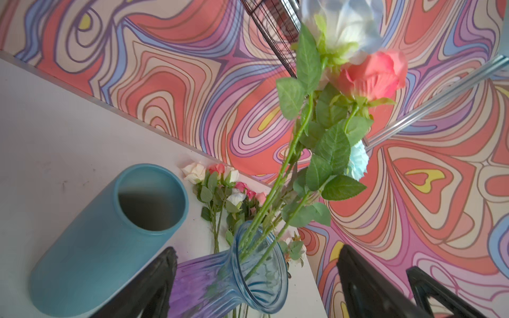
> Based on the photo, which is farther from the gripper's fingertips: the vase at <211, 288> or the white flower at <193, 171>?
white flower
> To line up sideways with the teal ceramic cylinder at <73, 274>, should the gripper move to the left or to the right?
left
> To drag the teal ceramic cylinder at <73, 274> across to the white flower at <193, 171>, does it go up or down in the image?
up
> is the white flower at <193, 171> closer to the camera than the teal ceramic cylinder at <73, 274> or farther? one word please
farther
